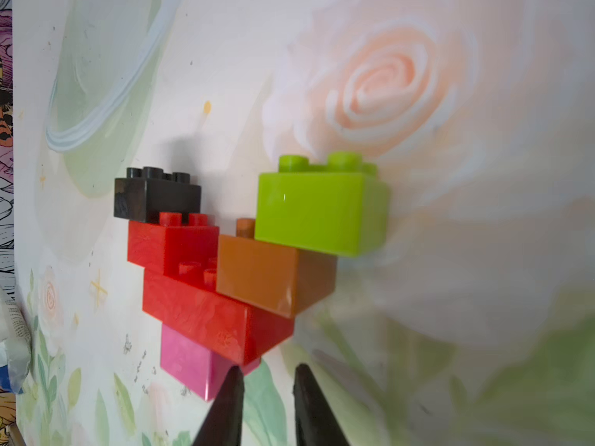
<question>From the viewpoint of the camera, is the orange-brown brick near 281,278 to the right or left of the black lego brick near 152,191?</question>
<answer>Right</answer>
<question>Looking through the camera, how would the pink brick near 201,364 have to move, left/right, up/down and forward/back, to end up at the black lego brick near 152,191?</question>
<answer>2.7 centimeters left, then 6.6 centimeters up, then 1.7 centimeters forward</answer>
<question>What depth direction, closer to the camera or farther from it, takes the orange-brown brick near 281,278 to the black lego brick near 152,191?</question>
<answer>Farther</answer>
<question>Does the orange-brown brick near 281,278 come in narrower than 1 centimeter? Yes or no?</question>
<answer>No</answer>
